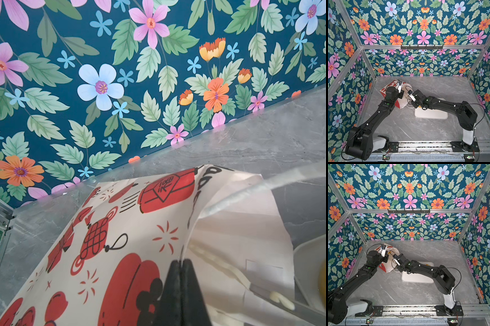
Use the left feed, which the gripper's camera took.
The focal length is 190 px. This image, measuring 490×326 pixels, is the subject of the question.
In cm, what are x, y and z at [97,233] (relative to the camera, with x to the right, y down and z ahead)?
(-5.8, 6.0, 17.9)

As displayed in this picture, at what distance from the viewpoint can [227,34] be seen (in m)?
0.390

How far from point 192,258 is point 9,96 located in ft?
1.394

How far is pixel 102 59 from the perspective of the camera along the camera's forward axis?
14.65 inches

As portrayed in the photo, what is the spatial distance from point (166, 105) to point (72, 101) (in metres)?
0.195

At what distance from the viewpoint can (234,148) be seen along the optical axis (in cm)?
43.0

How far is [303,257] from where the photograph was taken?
250mm

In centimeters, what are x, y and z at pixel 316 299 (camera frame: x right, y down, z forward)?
(19.6, 16.2, 21.8)

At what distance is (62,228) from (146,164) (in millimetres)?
216

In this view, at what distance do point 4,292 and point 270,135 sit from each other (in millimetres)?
602

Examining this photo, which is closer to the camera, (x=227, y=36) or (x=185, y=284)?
(x=185, y=284)

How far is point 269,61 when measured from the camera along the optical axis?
0.444m

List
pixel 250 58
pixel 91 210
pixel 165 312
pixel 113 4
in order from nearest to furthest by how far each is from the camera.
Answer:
1. pixel 165 312
2. pixel 91 210
3. pixel 113 4
4. pixel 250 58

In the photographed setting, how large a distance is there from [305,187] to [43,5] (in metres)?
0.518

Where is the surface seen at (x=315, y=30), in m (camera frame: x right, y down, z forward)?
(0.374, -0.302, 0.425)

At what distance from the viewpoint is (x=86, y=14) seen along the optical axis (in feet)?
1.079

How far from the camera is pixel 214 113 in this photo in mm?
495

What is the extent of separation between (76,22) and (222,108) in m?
0.352

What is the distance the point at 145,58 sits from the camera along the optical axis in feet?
1.269

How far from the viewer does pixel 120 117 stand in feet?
1.462

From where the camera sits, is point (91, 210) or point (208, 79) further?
point (208, 79)

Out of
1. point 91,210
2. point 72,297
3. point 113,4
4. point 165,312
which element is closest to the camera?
point 165,312

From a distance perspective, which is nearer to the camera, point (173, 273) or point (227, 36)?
point (173, 273)
